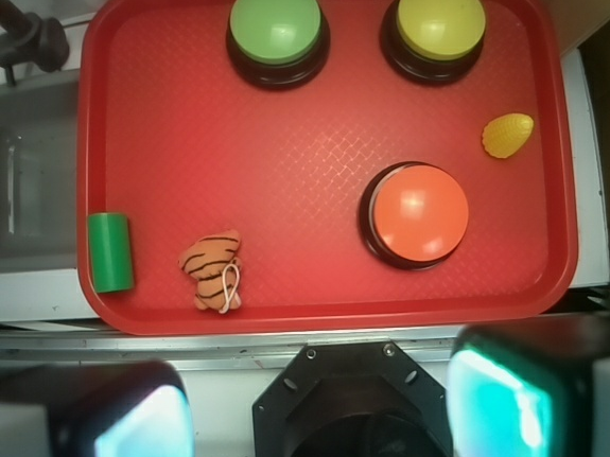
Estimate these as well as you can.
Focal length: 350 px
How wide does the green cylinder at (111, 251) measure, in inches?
1.2 inches.
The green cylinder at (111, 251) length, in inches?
2.4 inches.
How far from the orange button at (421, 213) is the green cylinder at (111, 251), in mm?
236 millimeters.
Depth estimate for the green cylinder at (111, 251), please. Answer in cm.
26.3 centimeters.
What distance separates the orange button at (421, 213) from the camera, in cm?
25.2 centimeters.
